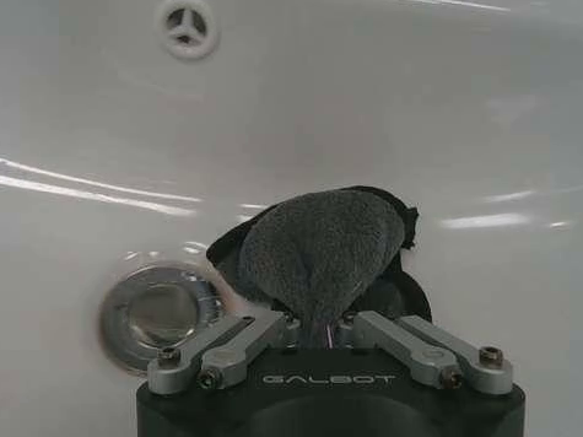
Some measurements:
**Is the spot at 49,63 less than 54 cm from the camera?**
yes

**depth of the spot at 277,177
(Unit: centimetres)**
approx. 26.0 cm

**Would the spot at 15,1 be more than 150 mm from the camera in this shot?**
yes

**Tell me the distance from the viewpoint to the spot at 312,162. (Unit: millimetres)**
approx. 256 mm

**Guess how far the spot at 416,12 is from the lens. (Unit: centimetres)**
approx. 21.4 cm

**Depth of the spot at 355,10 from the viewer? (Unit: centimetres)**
approx. 21.3 cm

